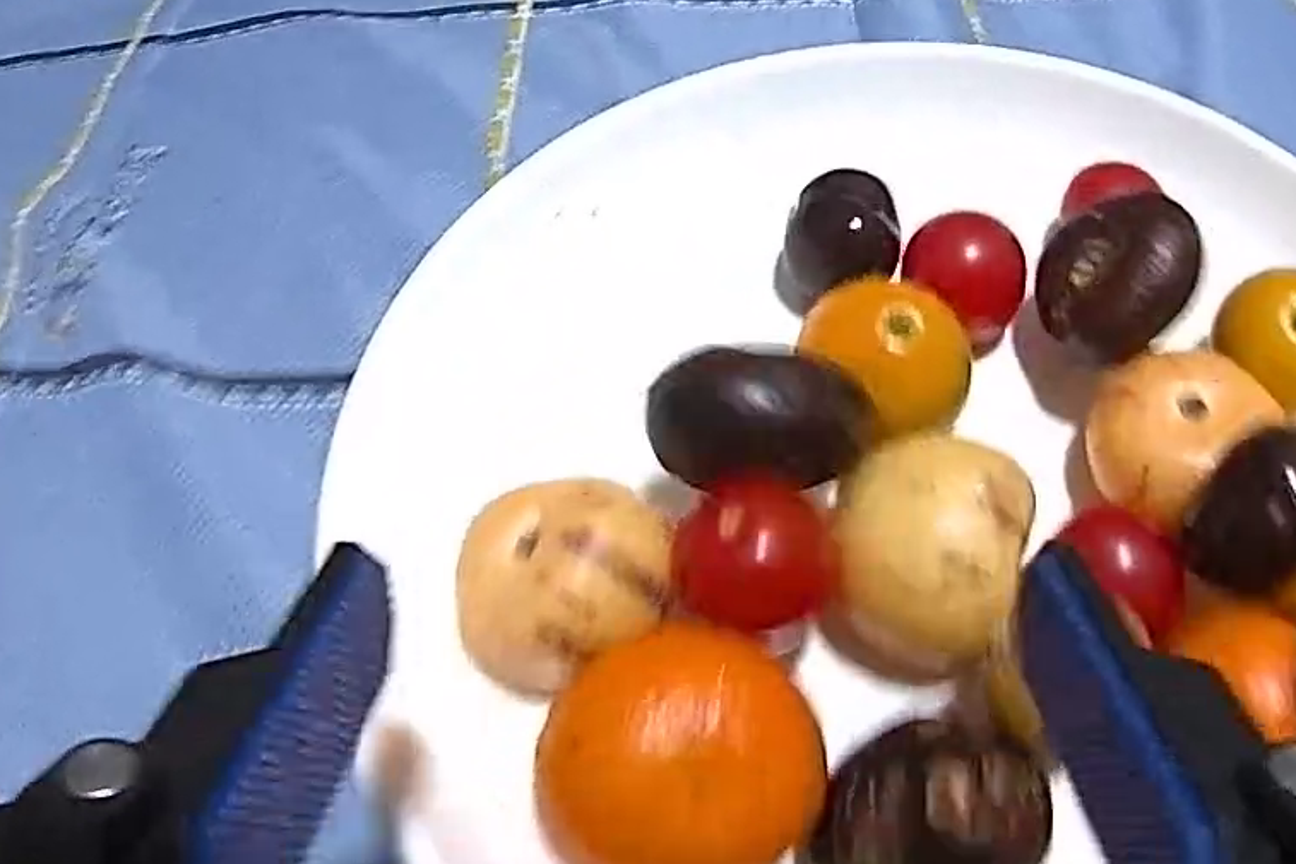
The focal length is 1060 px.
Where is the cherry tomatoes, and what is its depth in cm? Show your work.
Location: (968, 267)
Edges: (929, 221), (1015, 317)
Apparent span = √((1015 − 929)² + (317 − 221)²) = 129 px
Actual span ≈ 2.9 cm
Depth = focal length × actual span ÷ apparent span = 1060 × 2.9 ÷ 129 = 23.8 cm
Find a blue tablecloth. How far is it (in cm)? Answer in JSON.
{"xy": [202, 91], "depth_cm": 33.2}
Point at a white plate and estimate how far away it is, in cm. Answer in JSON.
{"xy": [545, 262], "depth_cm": 24.2}
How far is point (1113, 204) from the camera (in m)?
0.22
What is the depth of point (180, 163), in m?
0.31
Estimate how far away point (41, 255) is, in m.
0.28
